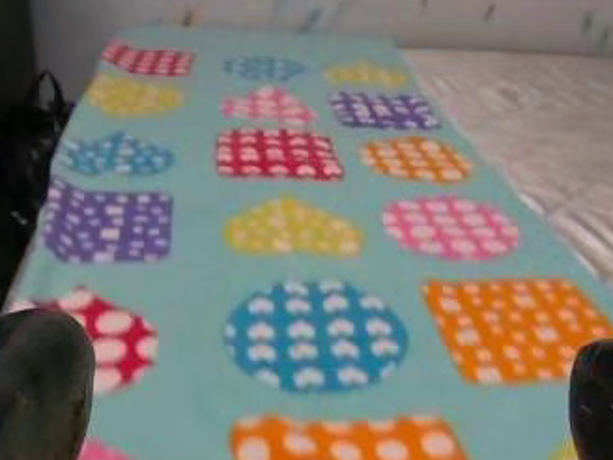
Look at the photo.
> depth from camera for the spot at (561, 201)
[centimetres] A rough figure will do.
Maybe 81 centimetres.
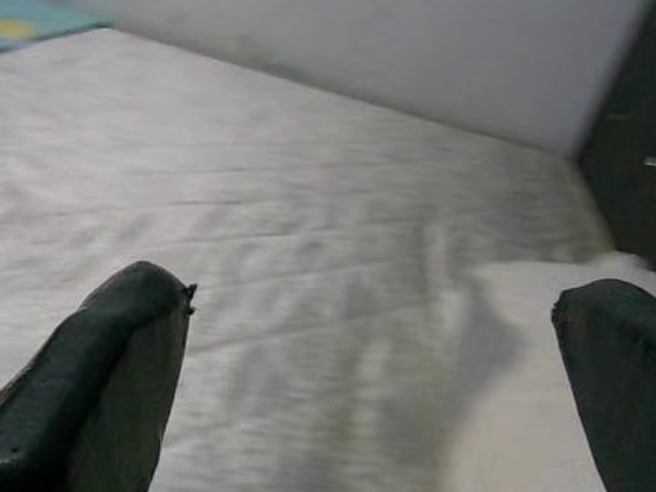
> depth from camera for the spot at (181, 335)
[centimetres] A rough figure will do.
Maybe 10 centimetres.
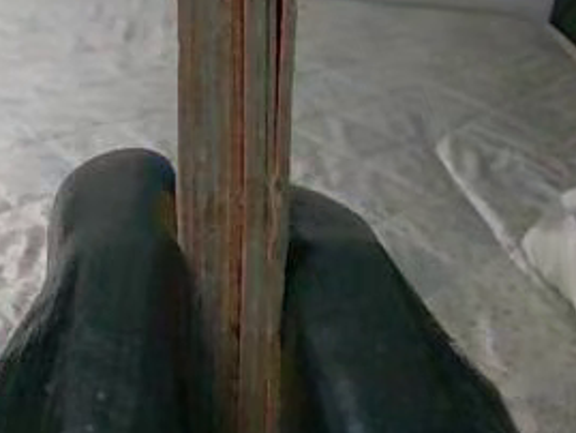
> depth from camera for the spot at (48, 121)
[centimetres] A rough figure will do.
Maybe 93 centimetres.
